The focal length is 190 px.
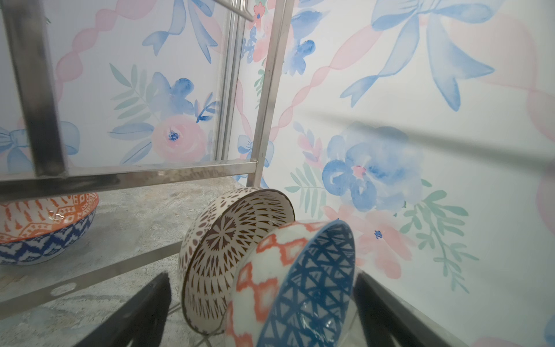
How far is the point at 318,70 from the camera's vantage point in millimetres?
374

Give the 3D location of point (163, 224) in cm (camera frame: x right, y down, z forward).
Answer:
(-16.4, 7.8, 32.3)

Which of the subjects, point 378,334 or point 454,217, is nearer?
point 378,334

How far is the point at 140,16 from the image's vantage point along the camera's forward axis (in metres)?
0.38

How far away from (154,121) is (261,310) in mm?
492

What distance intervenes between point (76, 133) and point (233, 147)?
34.1cm

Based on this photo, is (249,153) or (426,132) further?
(249,153)

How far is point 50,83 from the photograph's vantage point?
9.7cm

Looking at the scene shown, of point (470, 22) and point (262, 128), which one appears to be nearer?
point (262, 128)

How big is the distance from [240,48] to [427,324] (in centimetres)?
62.6

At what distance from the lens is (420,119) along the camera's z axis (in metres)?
0.27

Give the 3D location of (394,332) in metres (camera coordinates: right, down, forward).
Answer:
(0.046, 0.051, 0.067)

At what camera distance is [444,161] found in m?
0.26

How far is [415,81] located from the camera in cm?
27.2

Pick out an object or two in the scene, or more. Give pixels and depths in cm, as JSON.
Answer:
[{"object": "orange-patterned bowl", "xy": [45, 216], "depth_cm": 25.8}]

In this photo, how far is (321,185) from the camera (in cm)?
38.6

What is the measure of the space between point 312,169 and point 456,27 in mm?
264

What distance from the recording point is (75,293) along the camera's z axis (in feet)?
0.66
